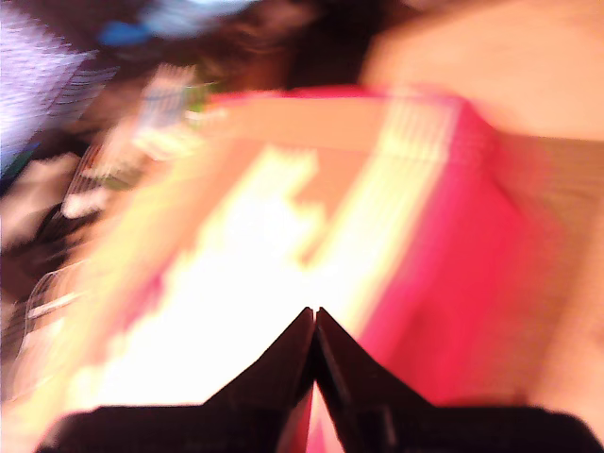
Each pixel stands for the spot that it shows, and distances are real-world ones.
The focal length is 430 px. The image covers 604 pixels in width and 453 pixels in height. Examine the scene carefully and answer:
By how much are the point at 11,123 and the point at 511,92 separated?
0.797 metres

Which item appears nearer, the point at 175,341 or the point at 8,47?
the point at 175,341

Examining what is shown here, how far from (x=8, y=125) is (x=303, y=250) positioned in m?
0.769

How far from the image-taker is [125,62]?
0.583 metres

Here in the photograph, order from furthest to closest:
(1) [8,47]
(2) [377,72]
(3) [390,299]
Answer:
1. (1) [8,47]
2. (2) [377,72]
3. (3) [390,299]

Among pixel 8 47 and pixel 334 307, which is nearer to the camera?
pixel 334 307

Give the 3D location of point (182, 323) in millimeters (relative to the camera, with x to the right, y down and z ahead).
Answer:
(-78, 60, 267)

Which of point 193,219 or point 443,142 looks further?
point 193,219

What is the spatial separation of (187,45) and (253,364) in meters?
0.474

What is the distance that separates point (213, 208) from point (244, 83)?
39.0 cm

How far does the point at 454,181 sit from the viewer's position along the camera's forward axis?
180mm

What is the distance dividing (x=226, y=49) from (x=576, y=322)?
0.553 metres

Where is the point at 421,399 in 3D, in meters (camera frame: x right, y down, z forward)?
(0.021, 0.032, 0.079)

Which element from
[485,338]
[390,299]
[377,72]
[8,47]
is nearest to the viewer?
[390,299]

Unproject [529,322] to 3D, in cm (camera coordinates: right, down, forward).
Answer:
(12.0, 5.2, 23.4)

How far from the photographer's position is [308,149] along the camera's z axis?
0.832 feet

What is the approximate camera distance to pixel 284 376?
3.48 inches

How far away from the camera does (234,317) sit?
234 mm

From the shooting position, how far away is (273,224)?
0.811 ft

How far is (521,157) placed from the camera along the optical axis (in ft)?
0.933

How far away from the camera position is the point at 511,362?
231mm

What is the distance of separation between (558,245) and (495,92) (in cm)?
13.8

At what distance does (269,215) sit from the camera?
25.4cm
